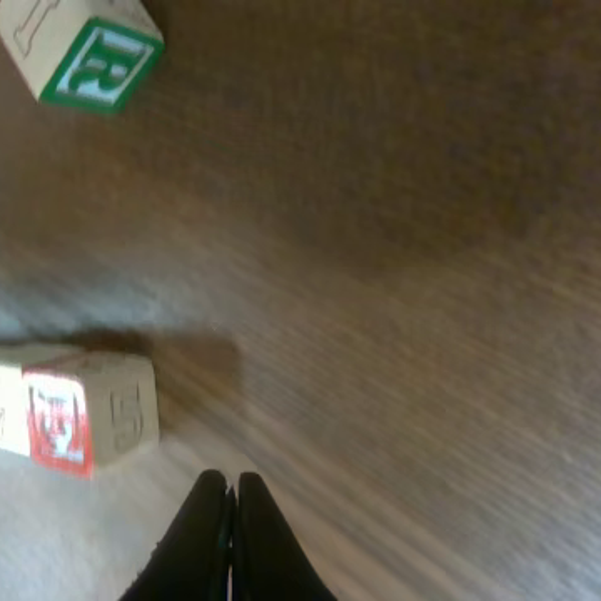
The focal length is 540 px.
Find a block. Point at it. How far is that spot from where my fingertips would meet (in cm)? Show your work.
Where the fingertips would meet: pixel (226, 497), depth ≈ 9.5 cm
Block: pixel (85, 44), depth ≈ 14.1 cm
Forward = object depth - fingertip depth = 14.1 - 9.5 = 4.6 cm
Right of the fingertips ≈ -3.7 cm
Down from the fingertips ≈ -10.1 cm
Distance = √(forward² + right² + down²) = √(4.6² + (-3.7)² + (-10.1)²) = 11.7 cm
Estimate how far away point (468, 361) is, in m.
0.124
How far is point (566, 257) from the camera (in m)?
0.110
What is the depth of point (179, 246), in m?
0.166
